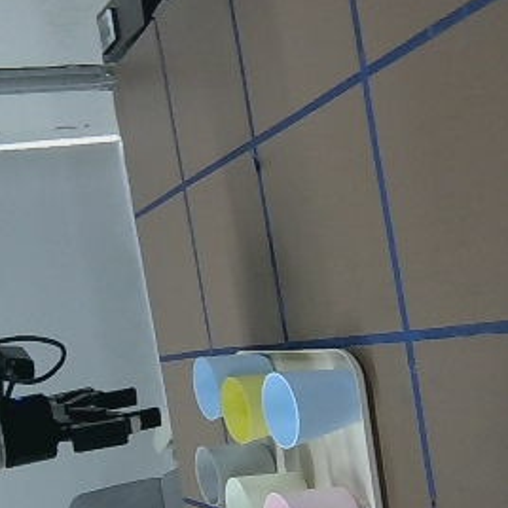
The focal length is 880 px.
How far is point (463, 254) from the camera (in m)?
0.71
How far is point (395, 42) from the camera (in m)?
0.75
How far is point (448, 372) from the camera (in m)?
0.76
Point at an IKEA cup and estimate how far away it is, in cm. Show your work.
Pixel: (308, 404)
Endpoints: (264, 413), (359, 396)
Apparent size = sqrt((359 - 264)^2 + (413 - 396)^2) = 97 px
Actual size: about 9.8 cm
Depth = focal length * actual size / apparent size = 880 * 9.8 / 97 = 88.9 cm
